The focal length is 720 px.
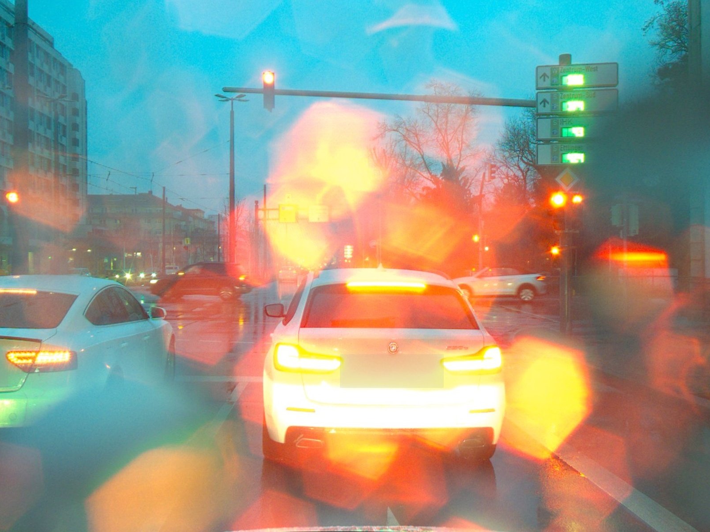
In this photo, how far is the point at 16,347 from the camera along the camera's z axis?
197 inches

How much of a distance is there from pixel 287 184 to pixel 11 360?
6477 cm

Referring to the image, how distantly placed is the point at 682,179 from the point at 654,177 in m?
0.56

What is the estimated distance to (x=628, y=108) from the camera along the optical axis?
16.1m

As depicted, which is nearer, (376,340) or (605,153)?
(376,340)

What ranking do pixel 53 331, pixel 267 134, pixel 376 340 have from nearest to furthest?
pixel 376 340 → pixel 53 331 → pixel 267 134

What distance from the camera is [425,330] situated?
4.92 metres

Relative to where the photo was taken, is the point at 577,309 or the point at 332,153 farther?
the point at 332,153

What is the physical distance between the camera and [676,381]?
366 inches

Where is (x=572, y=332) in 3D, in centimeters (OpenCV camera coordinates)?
(150, 43, 497)

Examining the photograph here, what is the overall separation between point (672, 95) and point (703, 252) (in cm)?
453

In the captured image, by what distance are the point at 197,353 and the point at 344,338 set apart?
28.0 feet

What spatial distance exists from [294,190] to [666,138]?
54.7m

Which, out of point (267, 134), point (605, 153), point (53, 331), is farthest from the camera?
point (267, 134)

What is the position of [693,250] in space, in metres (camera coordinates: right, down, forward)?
(7.40, -0.33, 15.86)

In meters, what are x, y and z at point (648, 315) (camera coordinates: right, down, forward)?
(6.55, 1.05, 16.12)

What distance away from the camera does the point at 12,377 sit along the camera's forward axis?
4954 millimetres

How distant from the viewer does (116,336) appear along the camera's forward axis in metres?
6.04

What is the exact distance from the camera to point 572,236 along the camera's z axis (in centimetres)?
7764

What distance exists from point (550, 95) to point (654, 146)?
2.51 m

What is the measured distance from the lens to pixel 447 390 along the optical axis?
4895mm

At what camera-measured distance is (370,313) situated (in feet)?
16.0

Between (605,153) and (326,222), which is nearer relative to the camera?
(605,153)
